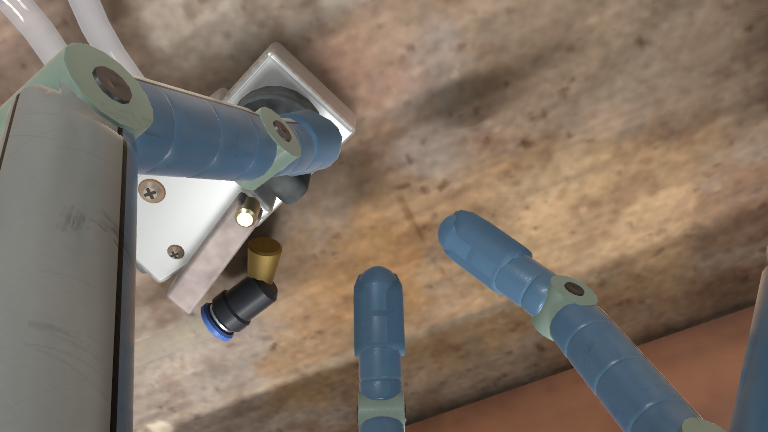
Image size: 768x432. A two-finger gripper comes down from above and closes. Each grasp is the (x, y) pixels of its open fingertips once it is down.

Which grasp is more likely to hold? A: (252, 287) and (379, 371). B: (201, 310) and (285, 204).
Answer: B

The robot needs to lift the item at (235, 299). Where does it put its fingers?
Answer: [[209, 241], [303, 296]]

